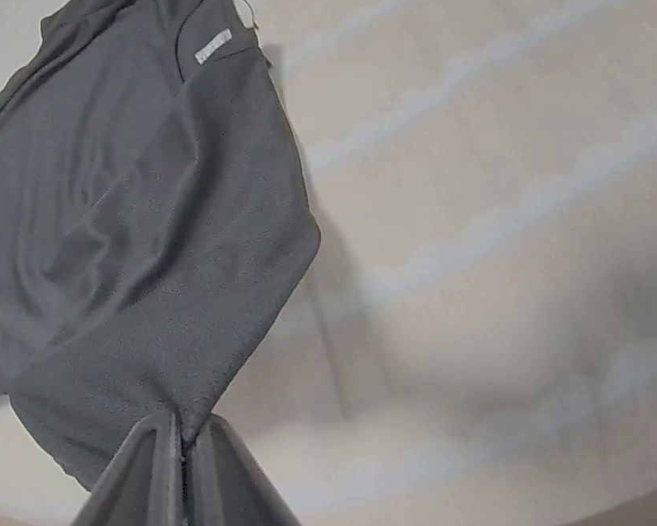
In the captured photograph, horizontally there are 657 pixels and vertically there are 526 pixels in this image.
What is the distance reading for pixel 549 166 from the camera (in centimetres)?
18.4

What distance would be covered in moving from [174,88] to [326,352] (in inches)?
8.35

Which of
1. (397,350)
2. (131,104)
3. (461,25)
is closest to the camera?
(397,350)

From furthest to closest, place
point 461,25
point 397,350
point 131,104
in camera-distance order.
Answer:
point 131,104 > point 461,25 > point 397,350

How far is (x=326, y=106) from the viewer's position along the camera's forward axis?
0.23 meters

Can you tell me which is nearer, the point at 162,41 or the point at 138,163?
the point at 138,163

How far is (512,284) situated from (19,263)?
1.089 ft

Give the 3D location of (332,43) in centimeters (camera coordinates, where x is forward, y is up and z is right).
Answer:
(24.2, 13.4, 0.9)

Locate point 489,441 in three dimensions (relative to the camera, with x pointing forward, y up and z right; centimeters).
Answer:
(16.6, -7.0, 6.7)

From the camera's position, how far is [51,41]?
32.7 cm

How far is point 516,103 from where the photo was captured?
7.71 inches

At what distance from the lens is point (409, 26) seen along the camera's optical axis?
226mm

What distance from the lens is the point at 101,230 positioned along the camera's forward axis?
0.749 feet

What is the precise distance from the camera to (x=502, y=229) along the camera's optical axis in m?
0.18

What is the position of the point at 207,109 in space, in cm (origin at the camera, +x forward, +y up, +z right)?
(22.4, 9.0, -6.7)

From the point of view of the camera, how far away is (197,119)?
0.22 meters

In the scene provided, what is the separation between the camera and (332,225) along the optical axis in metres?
0.21

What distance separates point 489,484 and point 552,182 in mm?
125

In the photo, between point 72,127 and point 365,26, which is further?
point 72,127

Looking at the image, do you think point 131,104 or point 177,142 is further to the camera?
point 131,104

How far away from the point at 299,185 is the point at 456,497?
15.6cm

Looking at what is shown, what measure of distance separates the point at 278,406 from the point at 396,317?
66mm

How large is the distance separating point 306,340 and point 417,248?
0.07 meters
